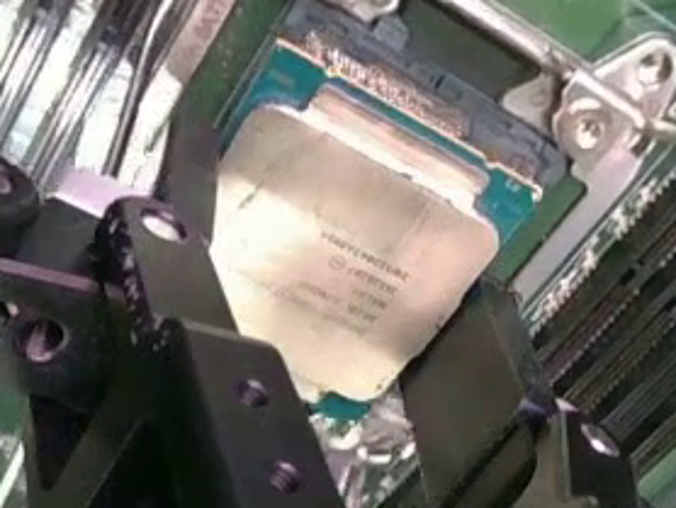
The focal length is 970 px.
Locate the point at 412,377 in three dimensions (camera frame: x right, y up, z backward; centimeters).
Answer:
(1.2, -2.0, -15.9)

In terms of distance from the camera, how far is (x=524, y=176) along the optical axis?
154 mm

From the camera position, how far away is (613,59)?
0.509ft

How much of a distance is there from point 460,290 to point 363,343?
0.02 meters

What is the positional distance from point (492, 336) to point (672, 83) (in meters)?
0.05

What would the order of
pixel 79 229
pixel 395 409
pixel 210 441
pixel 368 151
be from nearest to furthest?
1. pixel 210 441
2. pixel 79 229
3. pixel 368 151
4. pixel 395 409

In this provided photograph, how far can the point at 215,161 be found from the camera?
140mm

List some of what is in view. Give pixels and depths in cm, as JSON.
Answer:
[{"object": "socket", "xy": [331, 59], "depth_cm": 14.5}, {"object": "cpu", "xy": [356, 239], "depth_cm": 14.7}]

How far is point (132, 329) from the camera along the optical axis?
3.92 inches

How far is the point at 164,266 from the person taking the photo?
107 mm

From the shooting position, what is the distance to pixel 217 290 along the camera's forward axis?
108mm

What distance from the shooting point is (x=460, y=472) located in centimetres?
13.6

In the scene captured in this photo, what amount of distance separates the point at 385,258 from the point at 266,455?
71mm

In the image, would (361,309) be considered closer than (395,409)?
Yes

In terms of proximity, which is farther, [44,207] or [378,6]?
[378,6]

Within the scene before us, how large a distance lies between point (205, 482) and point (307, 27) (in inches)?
3.45

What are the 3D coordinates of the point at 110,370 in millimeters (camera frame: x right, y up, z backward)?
(-26, -13, -107)

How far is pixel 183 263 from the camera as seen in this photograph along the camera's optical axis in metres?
0.11
